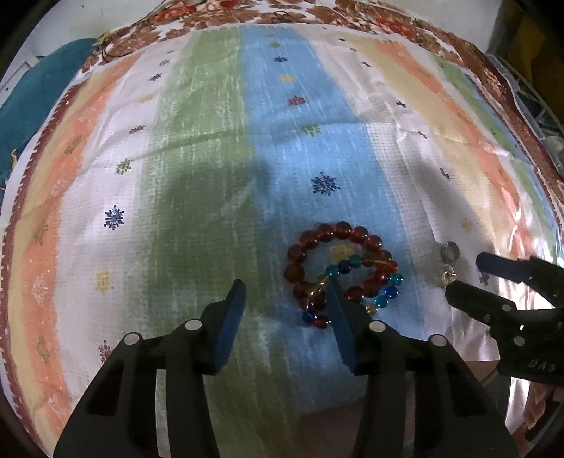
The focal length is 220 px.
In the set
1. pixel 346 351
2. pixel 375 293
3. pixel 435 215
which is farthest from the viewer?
pixel 435 215

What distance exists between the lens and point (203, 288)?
0.135 metres

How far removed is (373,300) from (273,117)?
187mm

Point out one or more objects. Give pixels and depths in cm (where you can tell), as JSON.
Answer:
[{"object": "striped cloth", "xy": [211, 141], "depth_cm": 18.0}, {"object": "red bead bracelet", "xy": [338, 246]}]

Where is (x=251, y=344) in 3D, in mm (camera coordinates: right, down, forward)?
(-22, 71, 124)

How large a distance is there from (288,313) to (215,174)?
0.121 m

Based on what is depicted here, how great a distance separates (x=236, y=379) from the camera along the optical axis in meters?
0.112

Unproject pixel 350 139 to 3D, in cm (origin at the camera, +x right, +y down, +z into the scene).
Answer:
(6.2, -8.9, 18.7)

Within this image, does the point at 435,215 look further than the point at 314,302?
Yes

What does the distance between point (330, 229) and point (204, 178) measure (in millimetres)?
108

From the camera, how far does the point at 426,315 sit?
0.449 ft

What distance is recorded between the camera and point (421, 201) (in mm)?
170

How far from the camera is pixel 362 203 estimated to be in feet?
0.545

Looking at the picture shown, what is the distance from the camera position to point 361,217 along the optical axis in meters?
0.162

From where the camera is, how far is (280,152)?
17.8 centimetres

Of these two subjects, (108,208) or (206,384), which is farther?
(108,208)

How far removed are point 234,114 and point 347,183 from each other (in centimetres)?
13.3

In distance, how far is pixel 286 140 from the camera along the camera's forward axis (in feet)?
0.603
